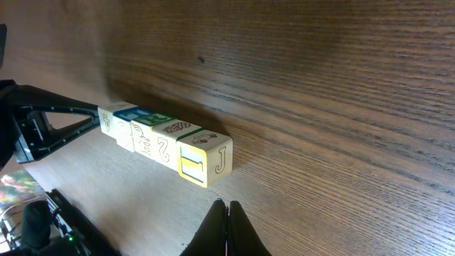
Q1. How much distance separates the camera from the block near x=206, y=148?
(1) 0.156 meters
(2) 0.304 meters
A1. 1

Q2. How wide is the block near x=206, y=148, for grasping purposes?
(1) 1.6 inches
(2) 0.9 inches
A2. 1

